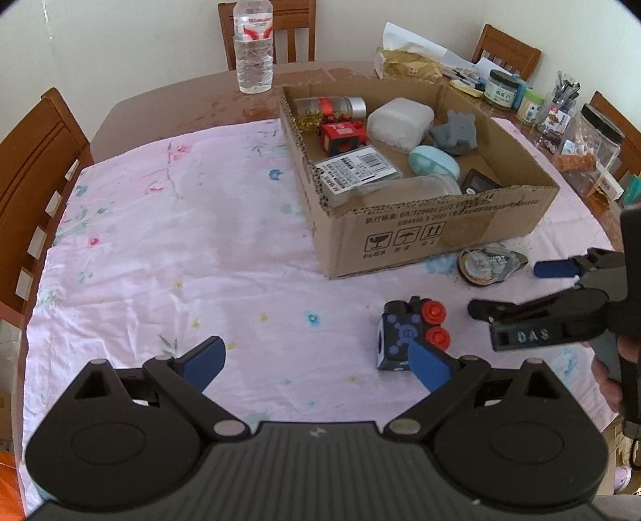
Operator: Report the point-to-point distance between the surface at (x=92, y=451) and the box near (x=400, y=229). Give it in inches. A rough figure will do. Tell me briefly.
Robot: Straight-line distance, the surface at (x=92, y=451) to the box near (x=400, y=229): 8 inches.
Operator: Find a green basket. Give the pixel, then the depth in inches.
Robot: I can't see the green basket here.
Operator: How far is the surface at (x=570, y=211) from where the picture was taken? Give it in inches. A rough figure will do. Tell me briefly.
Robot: From the lens, the surface at (x=570, y=211) is about 13 inches away.
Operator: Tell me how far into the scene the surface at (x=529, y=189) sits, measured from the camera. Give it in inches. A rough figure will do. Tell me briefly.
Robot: The z-distance from the camera to the surface at (x=529, y=189) is 8 inches.
